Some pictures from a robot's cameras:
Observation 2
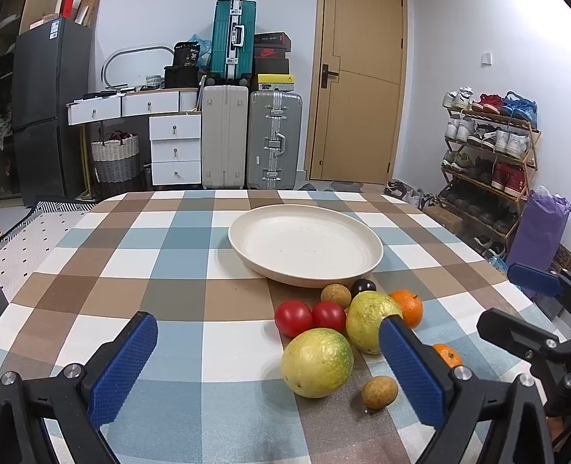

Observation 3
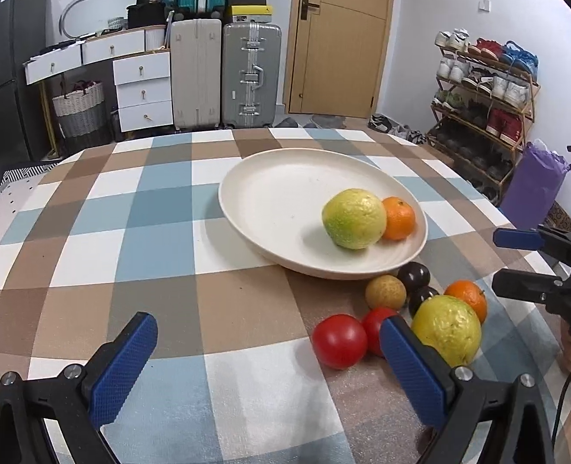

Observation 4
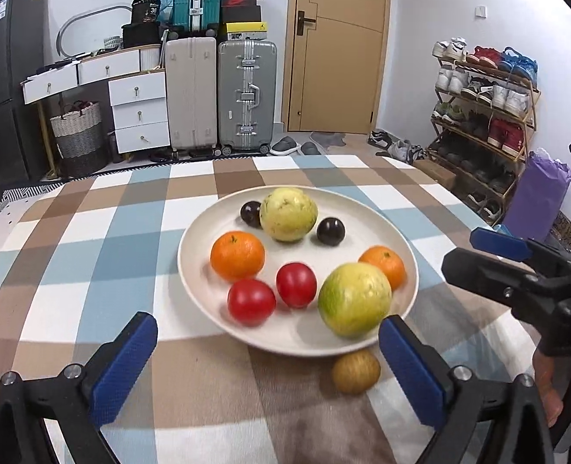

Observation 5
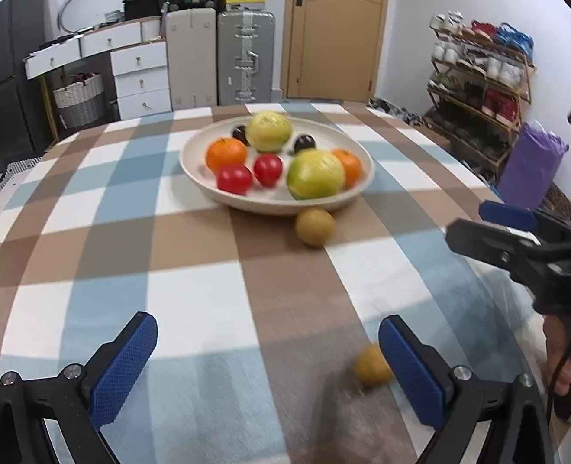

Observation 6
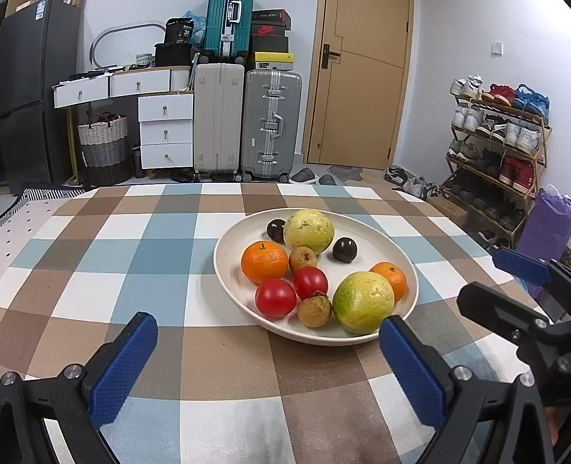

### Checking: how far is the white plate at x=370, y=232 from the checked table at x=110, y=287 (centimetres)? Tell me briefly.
Roughly 29.2 cm.

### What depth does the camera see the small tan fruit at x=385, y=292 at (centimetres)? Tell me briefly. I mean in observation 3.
Depth: 16.4 cm.

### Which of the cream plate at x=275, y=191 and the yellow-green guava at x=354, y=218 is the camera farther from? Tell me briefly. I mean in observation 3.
I'd go with the cream plate.

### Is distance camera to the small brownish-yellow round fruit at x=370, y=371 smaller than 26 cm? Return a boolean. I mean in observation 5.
True

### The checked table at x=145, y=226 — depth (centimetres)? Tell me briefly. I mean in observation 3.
Estimated at 22.0 cm.

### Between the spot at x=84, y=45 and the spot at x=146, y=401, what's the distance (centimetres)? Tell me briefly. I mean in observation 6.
Somewhere around 274.9 cm.

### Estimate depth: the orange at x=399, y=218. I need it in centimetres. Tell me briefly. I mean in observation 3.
The camera is 21.8 cm from the orange at x=399, y=218.

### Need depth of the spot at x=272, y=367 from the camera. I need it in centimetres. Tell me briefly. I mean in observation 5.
Roughly 13.2 cm.

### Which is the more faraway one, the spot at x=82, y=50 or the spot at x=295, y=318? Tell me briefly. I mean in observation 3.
The spot at x=82, y=50 is more distant.

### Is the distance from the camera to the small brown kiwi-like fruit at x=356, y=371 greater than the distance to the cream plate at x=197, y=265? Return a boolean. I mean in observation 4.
False

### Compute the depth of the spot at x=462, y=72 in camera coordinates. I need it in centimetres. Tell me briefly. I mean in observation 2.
I'd estimate 166.4 cm.

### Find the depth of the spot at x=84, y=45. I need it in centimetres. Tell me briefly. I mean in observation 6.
About 139.3 cm from the camera.

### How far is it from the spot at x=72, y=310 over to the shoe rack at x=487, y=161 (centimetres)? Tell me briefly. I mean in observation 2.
Looks like 202.7 cm.

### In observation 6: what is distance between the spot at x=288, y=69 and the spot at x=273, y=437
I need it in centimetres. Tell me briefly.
Close to 201.6 cm.

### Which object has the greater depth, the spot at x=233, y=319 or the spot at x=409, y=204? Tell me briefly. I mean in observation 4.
Looks like the spot at x=409, y=204.

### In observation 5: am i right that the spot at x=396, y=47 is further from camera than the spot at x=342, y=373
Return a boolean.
True

